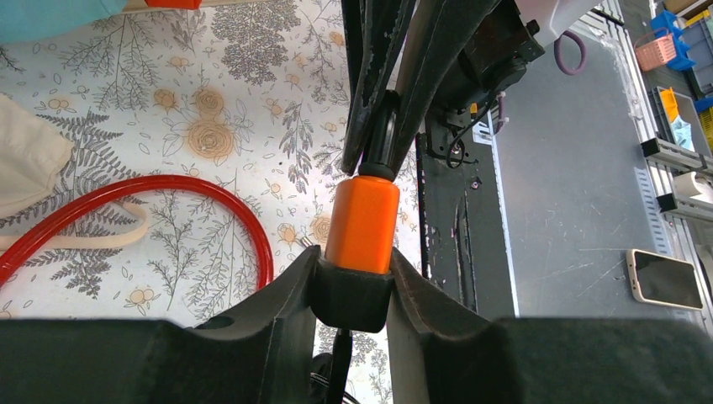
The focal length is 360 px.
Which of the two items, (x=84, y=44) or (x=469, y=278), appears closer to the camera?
(x=84, y=44)

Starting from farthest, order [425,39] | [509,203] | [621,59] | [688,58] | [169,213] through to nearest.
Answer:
[688,58]
[621,59]
[509,203]
[169,213]
[425,39]

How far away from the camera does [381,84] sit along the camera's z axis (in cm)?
10.6

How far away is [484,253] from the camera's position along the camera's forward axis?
442 mm

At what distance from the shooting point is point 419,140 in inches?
17.95

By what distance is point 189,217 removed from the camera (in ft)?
1.045

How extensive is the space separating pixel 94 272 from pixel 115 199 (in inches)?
2.36

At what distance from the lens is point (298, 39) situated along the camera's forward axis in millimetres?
428

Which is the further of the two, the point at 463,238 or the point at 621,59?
the point at 621,59

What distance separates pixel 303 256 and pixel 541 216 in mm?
468

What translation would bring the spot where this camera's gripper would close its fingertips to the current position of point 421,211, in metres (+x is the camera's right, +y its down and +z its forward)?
(0.077, -0.012, 0.279)

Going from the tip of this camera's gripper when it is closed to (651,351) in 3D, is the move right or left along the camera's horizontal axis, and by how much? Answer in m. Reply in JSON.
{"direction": "right", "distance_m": 0.029}

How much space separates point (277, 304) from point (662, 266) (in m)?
0.712

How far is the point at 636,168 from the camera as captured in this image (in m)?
0.654

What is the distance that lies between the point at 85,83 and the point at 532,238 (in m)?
0.527

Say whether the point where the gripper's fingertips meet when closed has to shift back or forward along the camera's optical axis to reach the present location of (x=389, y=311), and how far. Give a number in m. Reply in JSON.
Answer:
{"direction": "back", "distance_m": 0.038}

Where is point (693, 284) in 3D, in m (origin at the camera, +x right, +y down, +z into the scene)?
(0.557, 0.130, 0.595)

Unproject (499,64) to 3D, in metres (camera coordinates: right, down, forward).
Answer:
(0.151, -0.152, 0.386)

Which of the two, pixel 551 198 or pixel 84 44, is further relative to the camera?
pixel 551 198

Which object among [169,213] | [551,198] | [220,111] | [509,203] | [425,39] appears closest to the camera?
[425,39]

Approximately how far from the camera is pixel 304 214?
1.196 ft

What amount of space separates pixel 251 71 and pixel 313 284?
1.124ft

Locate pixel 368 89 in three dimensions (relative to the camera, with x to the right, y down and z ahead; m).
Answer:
(0.003, -0.034, 0.107)

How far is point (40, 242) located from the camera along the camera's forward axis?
26.1 cm

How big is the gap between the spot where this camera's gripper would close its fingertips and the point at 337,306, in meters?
0.052

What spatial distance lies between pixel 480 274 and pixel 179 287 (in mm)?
321

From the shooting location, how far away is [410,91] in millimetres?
106
